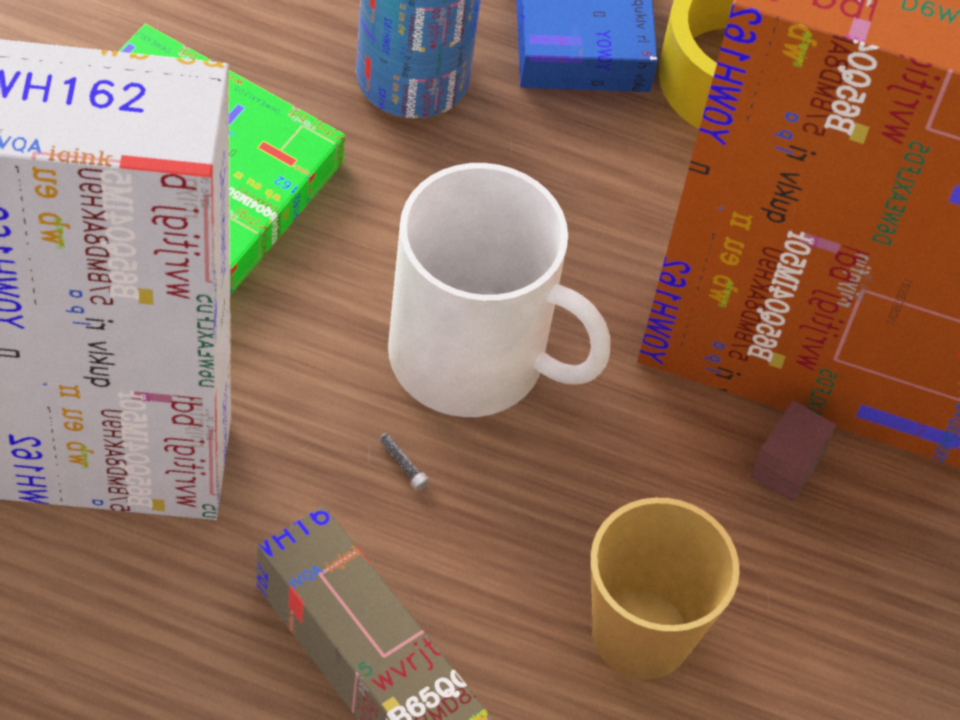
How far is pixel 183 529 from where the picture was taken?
1186mm

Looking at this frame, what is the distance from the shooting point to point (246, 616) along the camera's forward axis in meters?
1.163

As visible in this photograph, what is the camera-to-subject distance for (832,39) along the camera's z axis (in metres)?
1.015

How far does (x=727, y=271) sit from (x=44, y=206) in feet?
1.198

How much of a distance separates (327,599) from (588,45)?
15.38 inches

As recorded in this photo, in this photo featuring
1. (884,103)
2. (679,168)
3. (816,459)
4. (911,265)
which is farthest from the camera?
(679,168)

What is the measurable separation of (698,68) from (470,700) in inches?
16.10

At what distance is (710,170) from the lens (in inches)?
43.81

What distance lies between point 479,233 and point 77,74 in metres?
0.318

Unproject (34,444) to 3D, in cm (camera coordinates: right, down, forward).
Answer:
(-21.6, 4.1, 113.6)

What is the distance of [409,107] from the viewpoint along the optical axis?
1.325 meters

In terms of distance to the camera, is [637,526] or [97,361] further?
[637,526]

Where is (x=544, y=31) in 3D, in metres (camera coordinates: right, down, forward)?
(0.037, -0.188, 1.344)

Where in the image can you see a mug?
[483,254]

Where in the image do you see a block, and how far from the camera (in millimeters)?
[793,450], 1207 millimeters

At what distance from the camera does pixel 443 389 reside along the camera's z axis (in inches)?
47.91

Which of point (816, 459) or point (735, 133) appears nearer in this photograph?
point (735, 133)

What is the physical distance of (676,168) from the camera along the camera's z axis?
1.336 metres

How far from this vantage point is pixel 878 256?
1124mm
